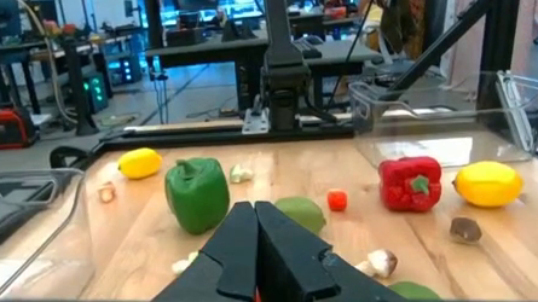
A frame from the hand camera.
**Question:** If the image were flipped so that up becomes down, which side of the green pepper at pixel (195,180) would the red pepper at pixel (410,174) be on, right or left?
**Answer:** right

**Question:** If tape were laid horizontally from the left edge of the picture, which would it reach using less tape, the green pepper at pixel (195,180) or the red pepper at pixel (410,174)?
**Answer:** the green pepper

